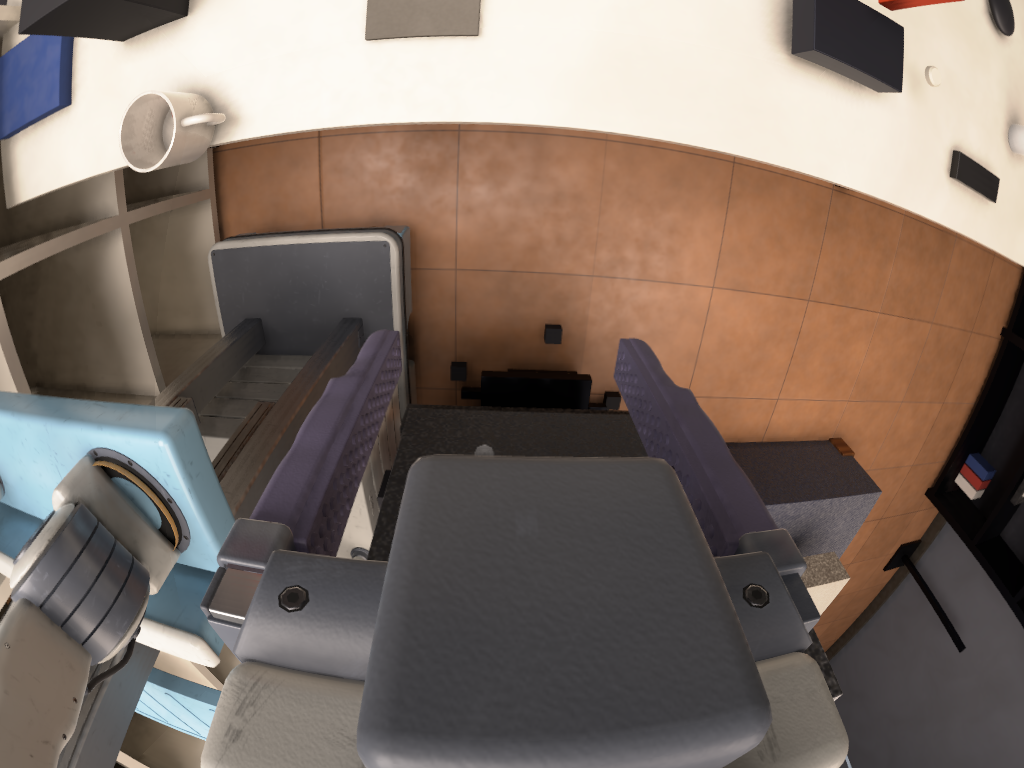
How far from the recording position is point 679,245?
4.110 feet

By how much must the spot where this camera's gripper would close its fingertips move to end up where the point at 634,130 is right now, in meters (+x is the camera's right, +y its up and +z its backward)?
(0.144, 0.285, -0.293)

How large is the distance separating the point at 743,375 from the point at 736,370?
0.041 m

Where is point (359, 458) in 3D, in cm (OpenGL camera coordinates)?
(-4.0, -2.0, -11.3)

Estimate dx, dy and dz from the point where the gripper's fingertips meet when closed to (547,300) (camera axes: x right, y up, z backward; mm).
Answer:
(107, 237, -1167)

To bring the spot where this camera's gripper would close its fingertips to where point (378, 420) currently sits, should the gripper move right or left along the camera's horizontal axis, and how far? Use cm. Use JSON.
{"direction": "left", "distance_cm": 4.0}

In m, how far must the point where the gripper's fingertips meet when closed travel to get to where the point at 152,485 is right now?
0.343

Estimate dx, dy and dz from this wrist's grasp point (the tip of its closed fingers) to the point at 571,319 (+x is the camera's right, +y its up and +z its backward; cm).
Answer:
(18.2, 18.5, -119.9)

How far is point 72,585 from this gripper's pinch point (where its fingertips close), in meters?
0.344

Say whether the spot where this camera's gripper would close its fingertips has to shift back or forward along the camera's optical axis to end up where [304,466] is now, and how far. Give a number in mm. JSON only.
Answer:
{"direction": "back", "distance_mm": 76}

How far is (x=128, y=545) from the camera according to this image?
28.0 cm

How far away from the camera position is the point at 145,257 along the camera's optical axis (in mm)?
1130

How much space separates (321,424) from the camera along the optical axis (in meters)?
0.107

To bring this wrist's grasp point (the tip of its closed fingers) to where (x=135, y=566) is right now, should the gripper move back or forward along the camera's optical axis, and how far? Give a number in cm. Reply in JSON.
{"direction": "forward", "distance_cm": 8.7}

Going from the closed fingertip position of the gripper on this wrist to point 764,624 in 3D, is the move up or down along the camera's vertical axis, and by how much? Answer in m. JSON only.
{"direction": "down", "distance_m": 0.046}

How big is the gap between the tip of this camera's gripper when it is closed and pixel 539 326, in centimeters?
122.2

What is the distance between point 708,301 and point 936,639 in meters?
3.145

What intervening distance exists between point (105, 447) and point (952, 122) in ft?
3.878

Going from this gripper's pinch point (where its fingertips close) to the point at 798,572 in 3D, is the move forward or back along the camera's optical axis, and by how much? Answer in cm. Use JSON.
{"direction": "back", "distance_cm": 9.7}

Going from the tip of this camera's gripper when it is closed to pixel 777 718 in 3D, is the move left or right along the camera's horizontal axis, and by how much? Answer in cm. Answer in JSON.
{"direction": "right", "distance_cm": 3.3}
